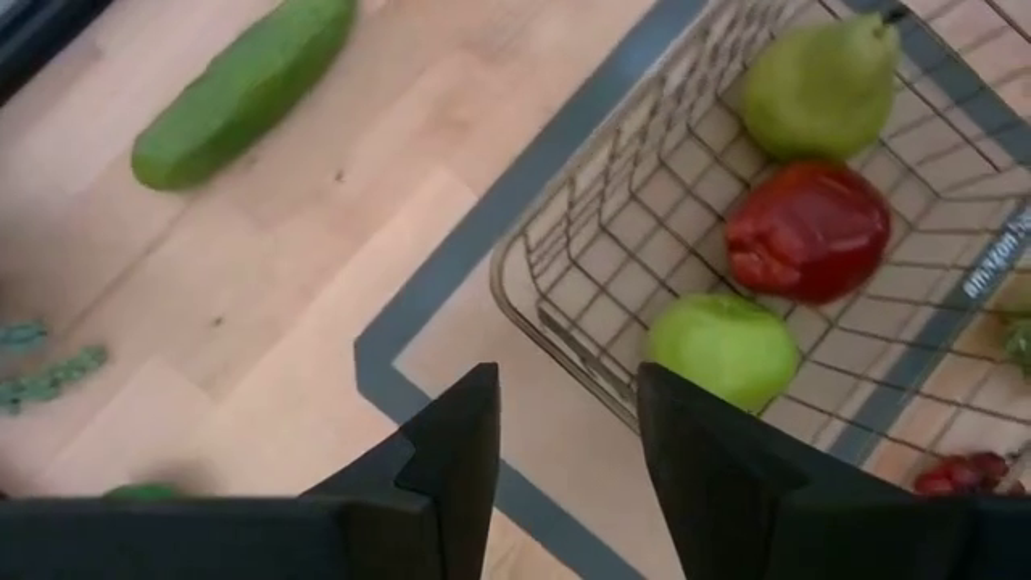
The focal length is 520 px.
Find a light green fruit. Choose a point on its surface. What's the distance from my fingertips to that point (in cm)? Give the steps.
Where the fingertips would meet: at (567, 386), depth ≈ 11.0 cm
Light green fruit: at (720, 340), depth ≈ 26.1 cm
Ahead = object depth - fingertip depth = 26.1 - 11.0 = 15.1 cm
Right of the fingertips ≈ 9.1 cm
Down from the fingertips ≈ 0.4 cm
Straight-line distance = √(ahead² + right² + down²) = √(15.1² + 9.1² + 0.4²) = 17.6 cm
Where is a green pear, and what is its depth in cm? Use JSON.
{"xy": [822, 73], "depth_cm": 26.5}
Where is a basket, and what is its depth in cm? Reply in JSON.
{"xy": [907, 393], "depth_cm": 33.7}
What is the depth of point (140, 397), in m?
0.299
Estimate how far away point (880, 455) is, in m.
0.334
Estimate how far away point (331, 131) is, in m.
0.314
